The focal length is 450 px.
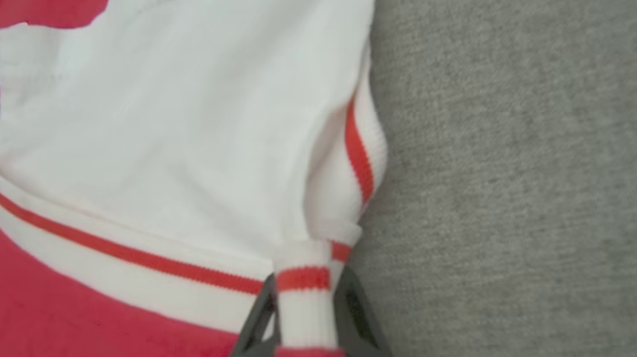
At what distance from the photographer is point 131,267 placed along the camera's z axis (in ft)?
0.368

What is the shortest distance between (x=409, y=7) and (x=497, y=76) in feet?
0.106

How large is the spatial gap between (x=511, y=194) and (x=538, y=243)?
0.45 inches

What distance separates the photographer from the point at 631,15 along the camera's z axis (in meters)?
0.100

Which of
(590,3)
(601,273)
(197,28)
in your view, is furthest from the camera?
(197,28)

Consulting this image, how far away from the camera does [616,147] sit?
0.090m

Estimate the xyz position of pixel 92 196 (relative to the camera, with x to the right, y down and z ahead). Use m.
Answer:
(-0.064, 0.005, 0.125)

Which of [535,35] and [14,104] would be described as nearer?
[535,35]

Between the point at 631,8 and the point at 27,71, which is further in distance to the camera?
the point at 27,71

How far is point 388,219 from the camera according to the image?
0.328 ft

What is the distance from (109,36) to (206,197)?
75 millimetres

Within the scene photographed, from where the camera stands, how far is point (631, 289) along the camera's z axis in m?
0.079

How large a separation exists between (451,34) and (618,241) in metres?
0.061

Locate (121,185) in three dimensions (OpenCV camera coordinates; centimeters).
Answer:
(-5.4, 0.2, 12.2)

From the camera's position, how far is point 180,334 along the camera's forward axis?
10.1cm

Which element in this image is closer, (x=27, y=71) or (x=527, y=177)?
(x=527, y=177)

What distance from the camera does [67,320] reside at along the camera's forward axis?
0.116 metres

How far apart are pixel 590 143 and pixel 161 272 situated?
0.099m

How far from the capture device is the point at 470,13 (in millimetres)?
116

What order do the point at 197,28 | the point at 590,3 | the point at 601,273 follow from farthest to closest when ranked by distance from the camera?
the point at 197,28
the point at 590,3
the point at 601,273

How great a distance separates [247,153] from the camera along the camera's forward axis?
0.372 feet

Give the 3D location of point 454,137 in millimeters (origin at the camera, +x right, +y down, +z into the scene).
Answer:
(30, -9, 103)

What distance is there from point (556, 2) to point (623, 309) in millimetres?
70
